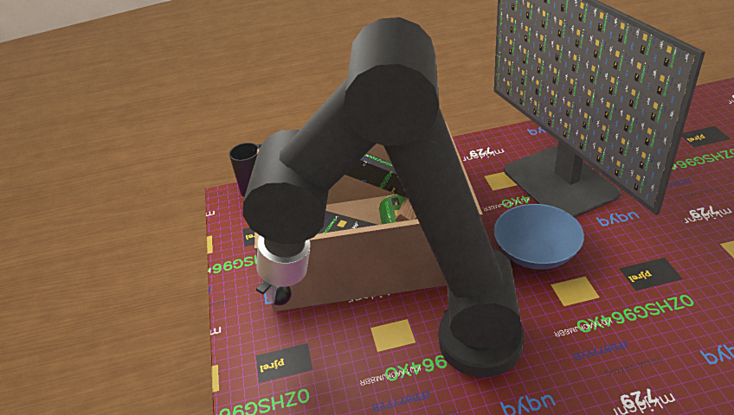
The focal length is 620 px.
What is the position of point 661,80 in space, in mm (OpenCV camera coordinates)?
(479, -206, 1012)

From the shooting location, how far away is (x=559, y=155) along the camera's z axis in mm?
1365

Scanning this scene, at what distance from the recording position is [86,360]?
6.443 ft

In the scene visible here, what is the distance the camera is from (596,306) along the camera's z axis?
3.686 feet

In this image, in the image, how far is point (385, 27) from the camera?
74.7cm

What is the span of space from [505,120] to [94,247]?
1.77 meters

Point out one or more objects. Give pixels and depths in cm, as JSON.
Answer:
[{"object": "monitor", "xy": [594, 100], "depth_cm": 118.2}, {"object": "bowl", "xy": [538, 235], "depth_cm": 126.4}]

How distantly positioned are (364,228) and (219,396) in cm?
37.7

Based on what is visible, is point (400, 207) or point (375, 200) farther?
point (375, 200)

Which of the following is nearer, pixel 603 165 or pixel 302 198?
pixel 302 198

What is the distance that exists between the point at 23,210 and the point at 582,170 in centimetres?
224.9

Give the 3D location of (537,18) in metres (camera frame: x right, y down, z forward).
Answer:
(0.342, -0.381, 1.255)

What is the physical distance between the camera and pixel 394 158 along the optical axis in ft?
2.62

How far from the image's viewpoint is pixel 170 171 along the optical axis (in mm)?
2698

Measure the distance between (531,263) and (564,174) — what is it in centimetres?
31.6

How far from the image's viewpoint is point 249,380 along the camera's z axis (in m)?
1.07

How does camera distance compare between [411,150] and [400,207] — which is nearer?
[411,150]

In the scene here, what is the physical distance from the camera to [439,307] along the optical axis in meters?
1.16
